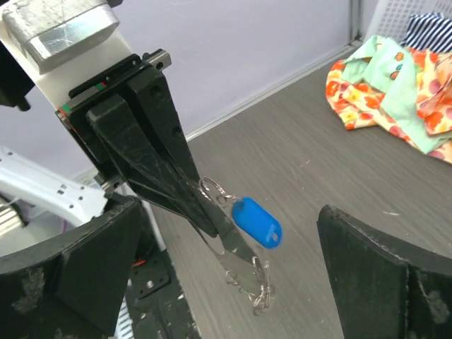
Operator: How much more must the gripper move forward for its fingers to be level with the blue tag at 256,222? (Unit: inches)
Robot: 1.1in
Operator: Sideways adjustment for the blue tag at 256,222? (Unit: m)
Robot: right 0.018m
